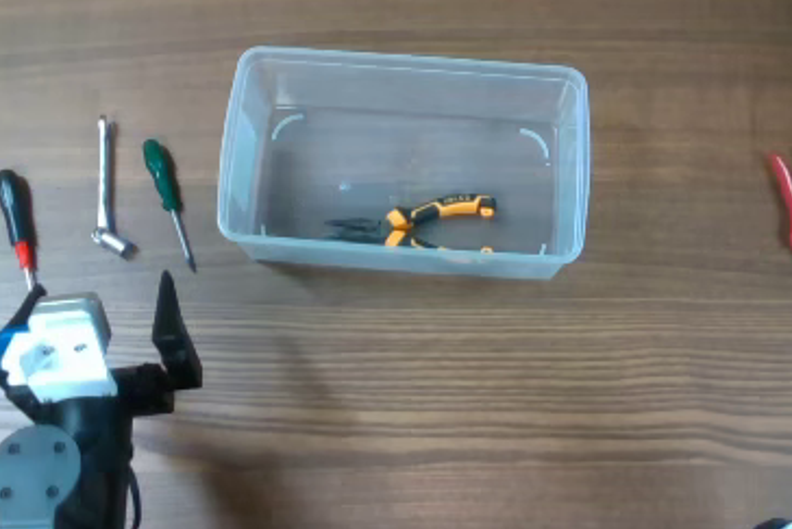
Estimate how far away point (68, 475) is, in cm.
58.1
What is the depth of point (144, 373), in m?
0.685
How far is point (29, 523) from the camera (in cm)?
56.6
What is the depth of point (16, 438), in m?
0.593
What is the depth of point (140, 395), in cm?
70.4
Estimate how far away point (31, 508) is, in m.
0.571
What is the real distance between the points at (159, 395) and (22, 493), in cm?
14.4
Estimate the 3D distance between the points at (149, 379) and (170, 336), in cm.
3.4
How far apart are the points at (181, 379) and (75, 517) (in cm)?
15.6
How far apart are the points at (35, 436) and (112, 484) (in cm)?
8.5
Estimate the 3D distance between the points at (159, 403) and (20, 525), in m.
0.165
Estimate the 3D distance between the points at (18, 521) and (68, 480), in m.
0.034
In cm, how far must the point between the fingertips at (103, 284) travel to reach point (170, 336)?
9.9
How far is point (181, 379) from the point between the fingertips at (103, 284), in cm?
9.9
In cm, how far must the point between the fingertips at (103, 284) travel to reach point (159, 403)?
10.9
